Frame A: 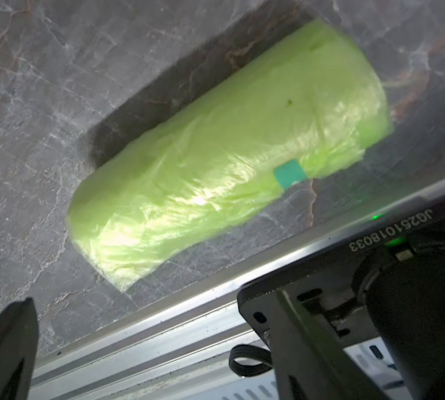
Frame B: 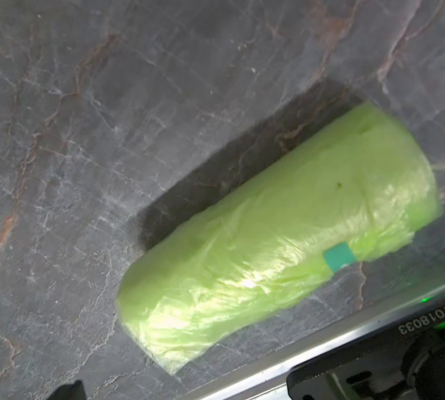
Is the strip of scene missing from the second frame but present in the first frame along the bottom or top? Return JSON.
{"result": "bottom"}
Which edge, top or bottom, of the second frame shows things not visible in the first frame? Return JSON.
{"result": "top"}
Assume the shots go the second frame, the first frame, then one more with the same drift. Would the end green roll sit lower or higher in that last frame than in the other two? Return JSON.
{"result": "higher"}
